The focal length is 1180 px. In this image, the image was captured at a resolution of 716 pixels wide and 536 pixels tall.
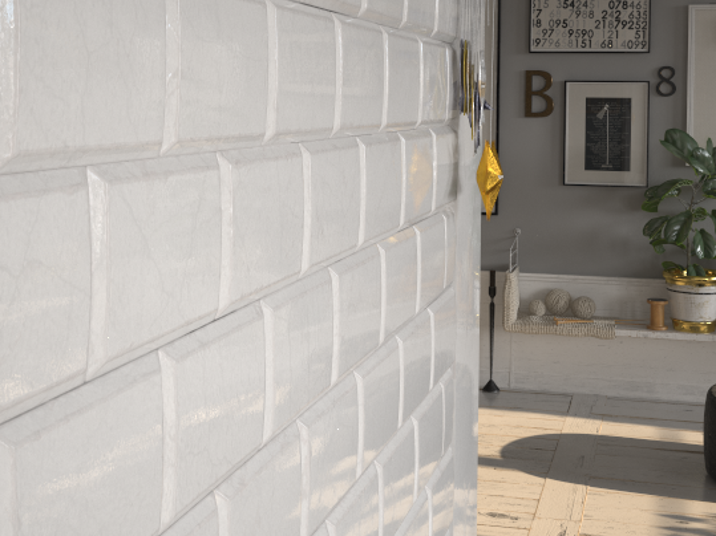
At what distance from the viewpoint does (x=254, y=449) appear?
0.92 m

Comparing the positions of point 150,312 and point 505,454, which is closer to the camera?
point 150,312

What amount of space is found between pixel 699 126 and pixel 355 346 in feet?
16.0

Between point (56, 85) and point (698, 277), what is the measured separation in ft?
17.1

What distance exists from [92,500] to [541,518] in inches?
149

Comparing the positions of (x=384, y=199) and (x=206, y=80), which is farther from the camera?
(x=384, y=199)

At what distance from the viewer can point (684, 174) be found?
5770 mm

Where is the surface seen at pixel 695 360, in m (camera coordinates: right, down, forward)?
(1.66, 0.45, 5.88)

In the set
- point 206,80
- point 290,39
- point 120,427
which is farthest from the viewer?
point 290,39

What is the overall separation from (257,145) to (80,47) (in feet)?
1.00

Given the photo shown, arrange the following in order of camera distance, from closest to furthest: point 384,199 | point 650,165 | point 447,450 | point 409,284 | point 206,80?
point 206,80
point 384,199
point 409,284
point 447,450
point 650,165

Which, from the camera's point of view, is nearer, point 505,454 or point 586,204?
point 505,454

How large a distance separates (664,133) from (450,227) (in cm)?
394

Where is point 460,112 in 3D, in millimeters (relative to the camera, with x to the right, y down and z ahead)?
(148, -225, 1681)

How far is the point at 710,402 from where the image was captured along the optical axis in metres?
4.65

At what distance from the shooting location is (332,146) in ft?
3.59

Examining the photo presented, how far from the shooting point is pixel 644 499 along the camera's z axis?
449cm

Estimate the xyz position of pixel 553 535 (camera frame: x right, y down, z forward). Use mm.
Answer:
(661, 897, 4114)

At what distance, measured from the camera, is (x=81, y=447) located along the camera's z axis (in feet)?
2.11

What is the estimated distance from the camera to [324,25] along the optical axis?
1.04 metres

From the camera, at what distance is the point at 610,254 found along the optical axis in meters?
5.92

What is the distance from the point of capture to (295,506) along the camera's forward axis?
1023 millimetres

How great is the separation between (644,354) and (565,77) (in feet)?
4.72
